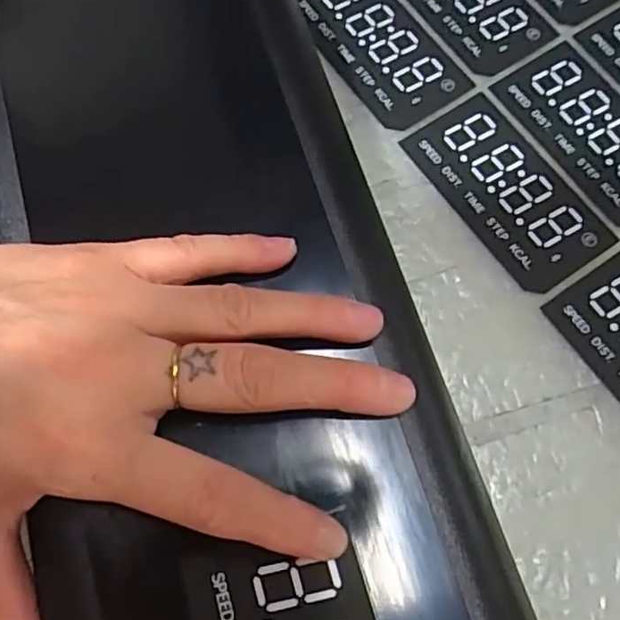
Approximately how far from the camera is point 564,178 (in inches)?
10.98

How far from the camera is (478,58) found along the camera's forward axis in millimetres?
297

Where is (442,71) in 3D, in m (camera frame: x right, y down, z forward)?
(0.063, -0.112, 0.295)

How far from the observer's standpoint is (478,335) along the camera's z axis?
255 mm

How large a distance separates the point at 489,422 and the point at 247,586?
116 millimetres

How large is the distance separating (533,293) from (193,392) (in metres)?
0.157

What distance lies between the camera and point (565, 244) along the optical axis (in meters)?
0.269

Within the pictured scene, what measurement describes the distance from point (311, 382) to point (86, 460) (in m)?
0.064

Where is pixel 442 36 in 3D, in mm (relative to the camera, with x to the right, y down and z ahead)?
(64, -133, 304)

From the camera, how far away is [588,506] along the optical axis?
9.25 inches

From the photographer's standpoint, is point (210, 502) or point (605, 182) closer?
point (210, 502)

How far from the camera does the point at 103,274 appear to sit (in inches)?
7.06

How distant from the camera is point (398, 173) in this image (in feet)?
0.915

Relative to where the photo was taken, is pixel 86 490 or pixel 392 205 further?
pixel 392 205

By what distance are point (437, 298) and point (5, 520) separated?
176mm

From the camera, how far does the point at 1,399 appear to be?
0.524 ft

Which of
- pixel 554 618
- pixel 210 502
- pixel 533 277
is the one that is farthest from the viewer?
pixel 533 277

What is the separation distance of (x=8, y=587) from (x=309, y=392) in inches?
4.14

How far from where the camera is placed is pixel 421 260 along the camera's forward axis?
262mm

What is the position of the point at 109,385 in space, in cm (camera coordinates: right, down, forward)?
(-5.4, 2.0, 16.5)

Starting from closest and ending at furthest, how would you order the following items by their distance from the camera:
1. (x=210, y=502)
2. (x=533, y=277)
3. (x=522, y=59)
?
(x=210, y=502), (x=533, y=277), (x=522, y=59)

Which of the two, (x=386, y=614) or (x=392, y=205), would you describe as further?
(x=392, y=205)

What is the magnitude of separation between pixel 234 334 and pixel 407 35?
197 mm
